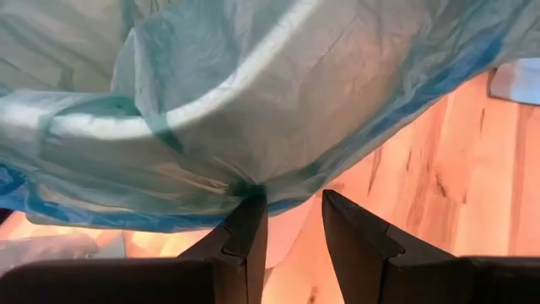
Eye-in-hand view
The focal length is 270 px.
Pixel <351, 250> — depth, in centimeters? 8
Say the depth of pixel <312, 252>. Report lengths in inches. 12
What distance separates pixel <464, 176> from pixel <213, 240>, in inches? 15
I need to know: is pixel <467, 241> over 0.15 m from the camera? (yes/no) Yes
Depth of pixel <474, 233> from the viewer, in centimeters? 30
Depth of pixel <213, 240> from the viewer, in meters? 0.06
